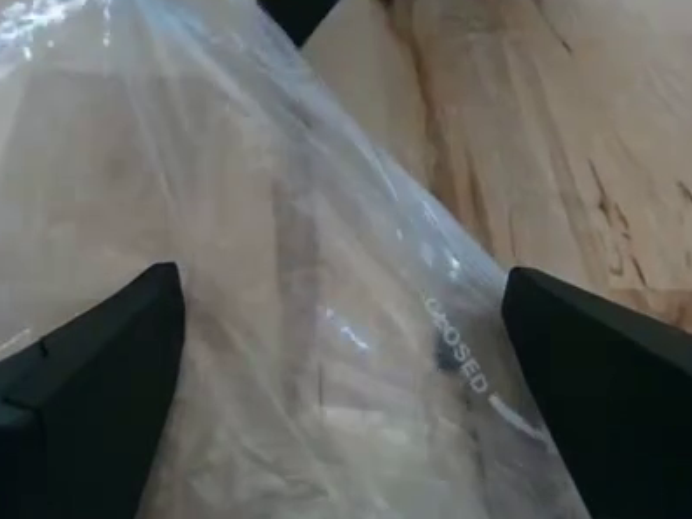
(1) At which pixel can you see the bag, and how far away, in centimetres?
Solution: <4, 156>, 11.9 centimetres
